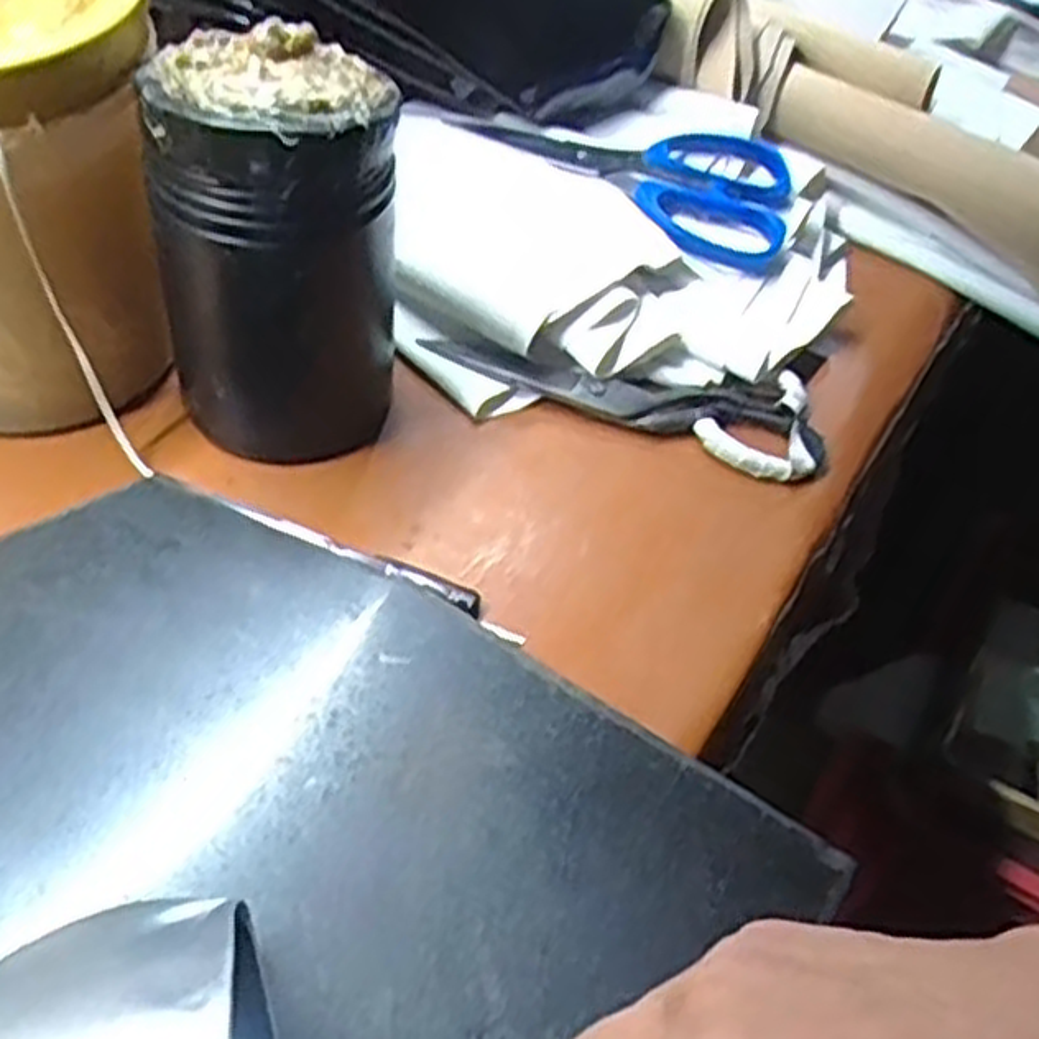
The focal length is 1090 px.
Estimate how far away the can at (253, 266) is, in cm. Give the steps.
Opposite edges: (266, 18), (306, 463)
Physical size: about 18.0 cm
Apparent size = sqrt((306 - 266)^2 + (463 - 18)^2) = 447 px
Depth = focal length * physical size / apparent size = 1090 * 18.0 / 447 = 43.9 cm
